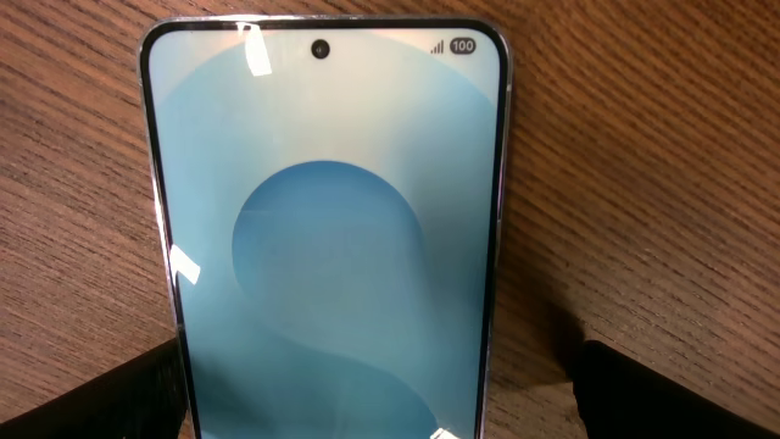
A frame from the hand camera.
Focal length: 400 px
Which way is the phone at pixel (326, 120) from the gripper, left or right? left
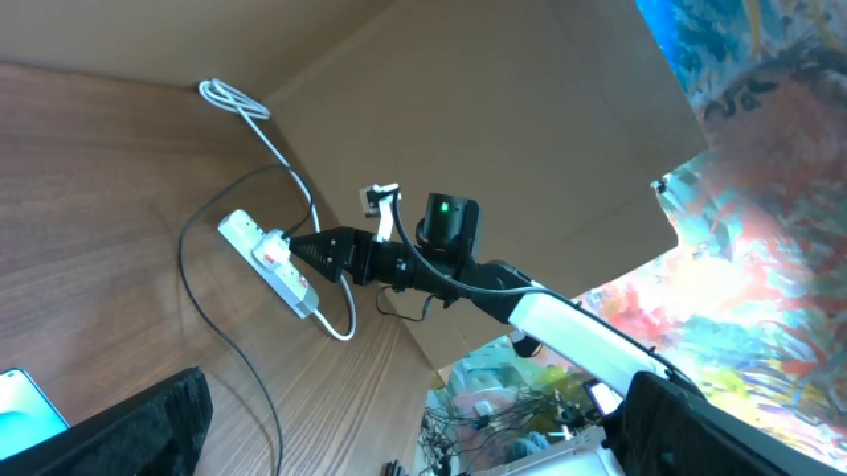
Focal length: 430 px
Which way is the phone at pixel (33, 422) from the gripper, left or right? left
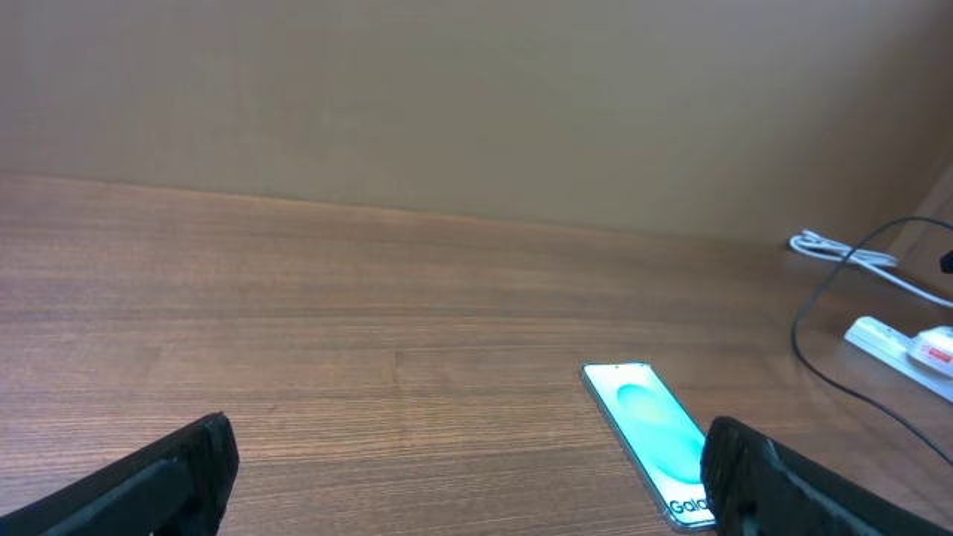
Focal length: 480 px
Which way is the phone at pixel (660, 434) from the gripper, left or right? right
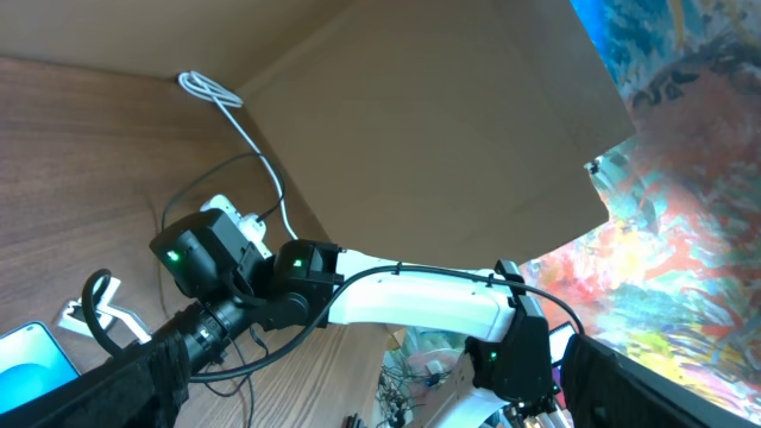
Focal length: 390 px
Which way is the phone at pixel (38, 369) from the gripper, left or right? left
